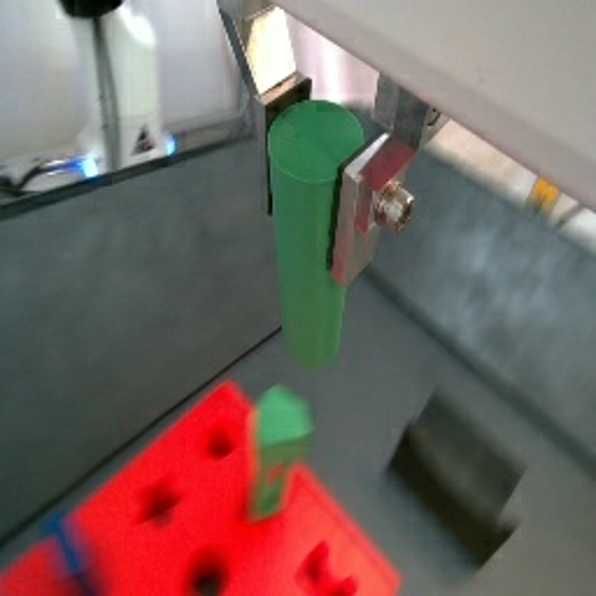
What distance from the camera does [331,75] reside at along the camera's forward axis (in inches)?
33.59

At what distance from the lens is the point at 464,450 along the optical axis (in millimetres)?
453

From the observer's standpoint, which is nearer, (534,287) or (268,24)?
(268,24)

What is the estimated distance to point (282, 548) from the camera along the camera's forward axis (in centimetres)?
31.9

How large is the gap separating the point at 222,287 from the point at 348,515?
0.852 ft

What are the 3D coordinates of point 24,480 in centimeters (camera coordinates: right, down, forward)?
(-25.3, 12.8, 34.3)

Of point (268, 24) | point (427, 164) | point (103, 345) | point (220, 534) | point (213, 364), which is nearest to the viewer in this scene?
point (268, 24)

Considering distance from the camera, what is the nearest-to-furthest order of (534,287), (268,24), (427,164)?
(268,24) → (534,287) → (427,164)

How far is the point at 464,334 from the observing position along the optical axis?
575 millimetres

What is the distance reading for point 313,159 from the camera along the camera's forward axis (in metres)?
0.12

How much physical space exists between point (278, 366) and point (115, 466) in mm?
218

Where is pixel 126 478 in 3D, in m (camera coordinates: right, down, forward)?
(-0.151, 0.123, 0.333)

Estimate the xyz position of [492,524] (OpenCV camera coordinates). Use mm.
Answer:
(198, 166, 355)

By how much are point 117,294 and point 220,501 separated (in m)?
0.20

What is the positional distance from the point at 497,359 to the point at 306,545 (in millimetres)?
388

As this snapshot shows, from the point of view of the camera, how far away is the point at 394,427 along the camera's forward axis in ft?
1.57

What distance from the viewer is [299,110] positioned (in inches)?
5.13

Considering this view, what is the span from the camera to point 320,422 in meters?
0.46

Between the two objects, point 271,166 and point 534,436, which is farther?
point 534,436

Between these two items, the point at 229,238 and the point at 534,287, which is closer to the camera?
the point at 229,238

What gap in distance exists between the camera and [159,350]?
430mm

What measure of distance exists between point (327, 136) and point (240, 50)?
0.04 metres

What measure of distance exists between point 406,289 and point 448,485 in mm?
295
